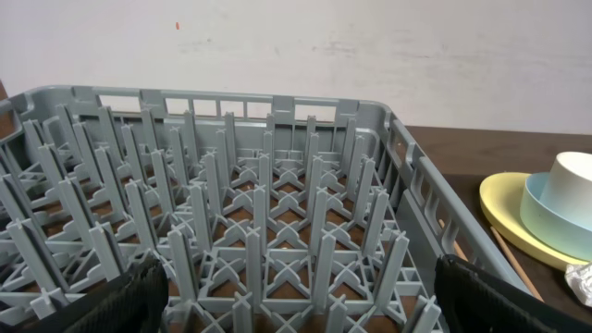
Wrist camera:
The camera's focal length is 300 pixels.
How far do I need to slide sideways to line up with the small white cup? (in cm) Leave out the unit. Count right as positive. +28.4
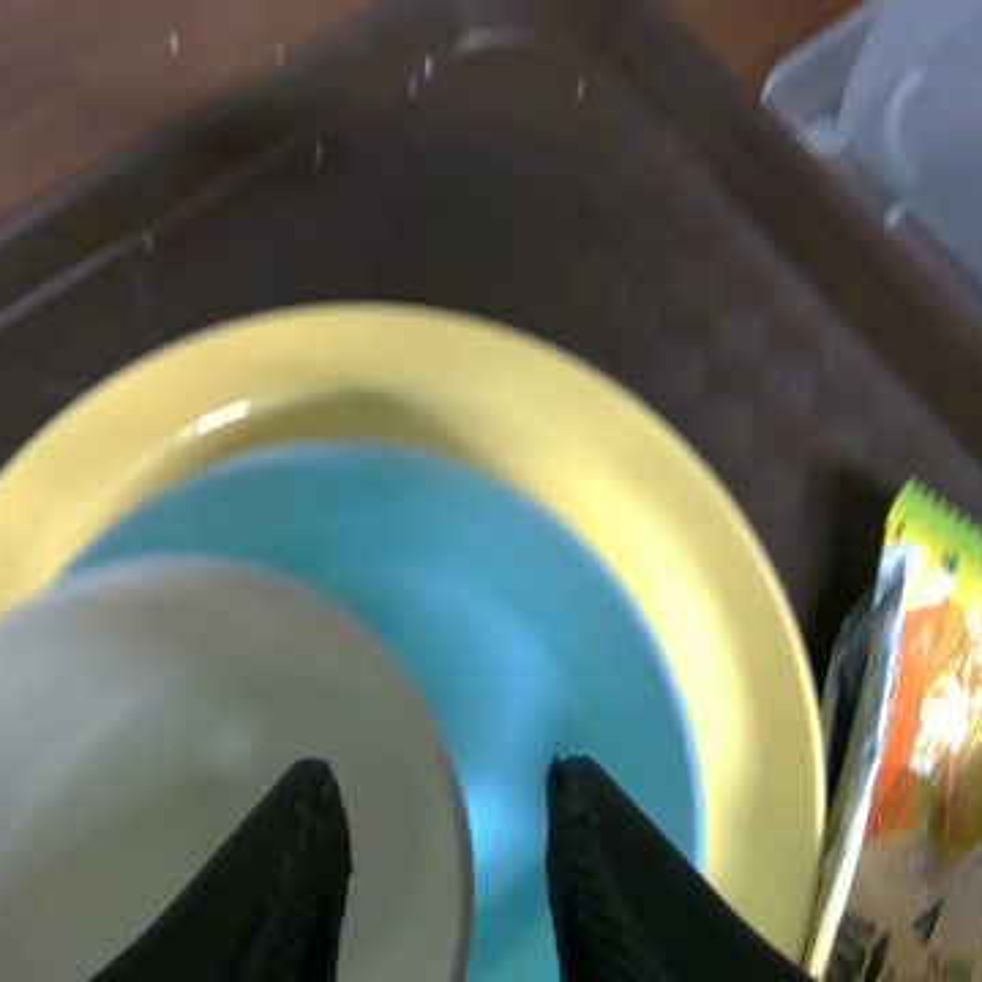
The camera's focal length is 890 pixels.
How far do I need to slide sideways to line up with the blue bowl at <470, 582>? (in cm) Leave out the unit. Use signs: + is right. +0.8
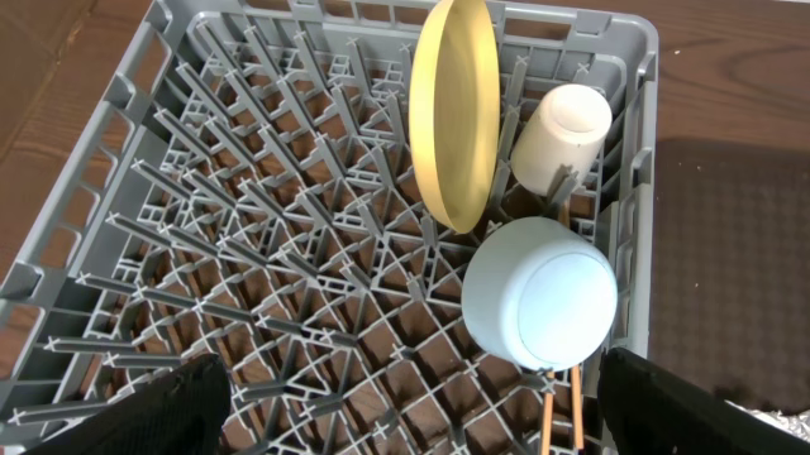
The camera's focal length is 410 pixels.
How far do I need to slide sideways to line up with the white bowl at <538, 290>? (in cm) Leave out the unit. Count right as positive. +8.9
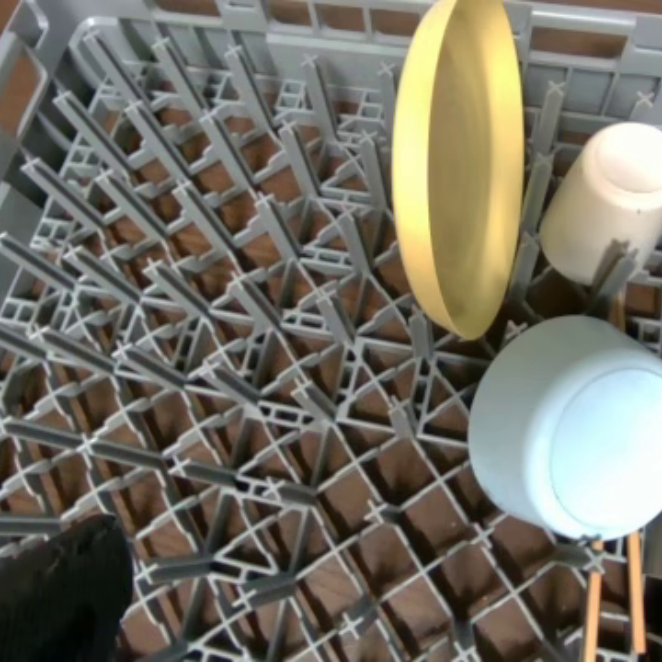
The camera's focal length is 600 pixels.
How far do I need to slide sideways to line up with the yellow round plate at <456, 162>? (in cm) Leave out the unit. Use signs: + is right. +3.8
